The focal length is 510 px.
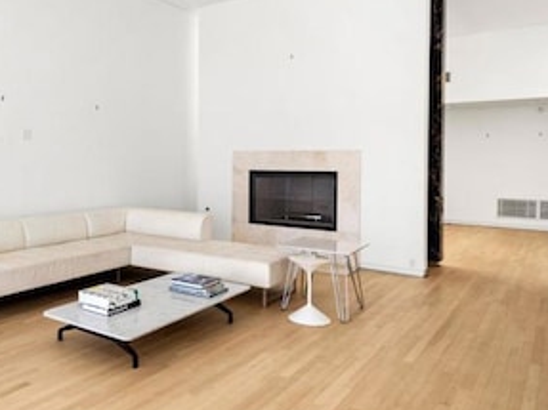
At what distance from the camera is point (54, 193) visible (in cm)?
532

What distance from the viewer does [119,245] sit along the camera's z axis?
5.13 m

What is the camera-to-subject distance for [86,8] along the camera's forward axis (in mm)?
5631

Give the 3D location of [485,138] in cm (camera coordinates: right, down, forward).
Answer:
(388, -135, 1128)

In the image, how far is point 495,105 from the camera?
10755 mm

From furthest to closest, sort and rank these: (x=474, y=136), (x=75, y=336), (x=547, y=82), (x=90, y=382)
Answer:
(x=474, y=136) > (x=547, y=82) > (x=75, y=336) > (x=90, y=382)

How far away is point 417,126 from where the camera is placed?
616 centimetres

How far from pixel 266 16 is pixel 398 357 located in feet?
15.8

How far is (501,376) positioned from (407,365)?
1.65 ft

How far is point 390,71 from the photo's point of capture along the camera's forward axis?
625cm

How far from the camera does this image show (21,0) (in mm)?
4769

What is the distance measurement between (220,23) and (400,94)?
8.84 ft

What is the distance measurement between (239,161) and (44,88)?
9.66ft

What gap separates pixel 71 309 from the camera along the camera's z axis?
3.38 m

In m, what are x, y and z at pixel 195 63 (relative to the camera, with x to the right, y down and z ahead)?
(-1.21, -2.15, 7.61)

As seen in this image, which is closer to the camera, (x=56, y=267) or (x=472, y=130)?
(x=56, y=267)

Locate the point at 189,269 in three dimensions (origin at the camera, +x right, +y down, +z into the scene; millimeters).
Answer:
(-825, 611, 4870)

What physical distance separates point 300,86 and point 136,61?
2.16 metres

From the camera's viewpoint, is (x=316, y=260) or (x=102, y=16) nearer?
(x=316, y=260)

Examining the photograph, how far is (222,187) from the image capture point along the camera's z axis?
24.3 ft

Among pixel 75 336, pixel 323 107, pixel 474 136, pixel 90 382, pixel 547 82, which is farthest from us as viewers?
pixel 474 136

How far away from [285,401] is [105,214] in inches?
137

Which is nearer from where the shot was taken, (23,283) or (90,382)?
(90,382)
